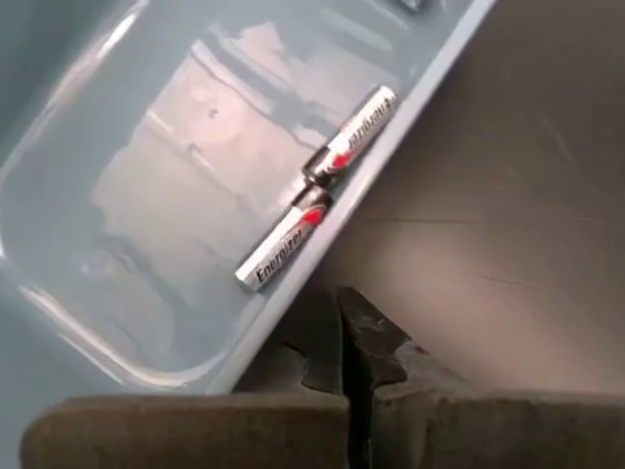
more distant of pixel <198, 444> / pixel <432, 340>:
Pixel <432, 340>
camera range to pixel <505, 427>:
1.5 in
deeper of pixel <402, 361> and pixel <548, 138>:
Pixel <548, 138>
estimated depth of pixel <97, 422>:
1.3 in
straight-line distance pixel <548, 138> to pixel <465, 443>:
6.8 in
measured distance pixel <198, 444> to pixel <432, 340>:
5.7 in
depth of pixel <465, 443>:
1.7 in
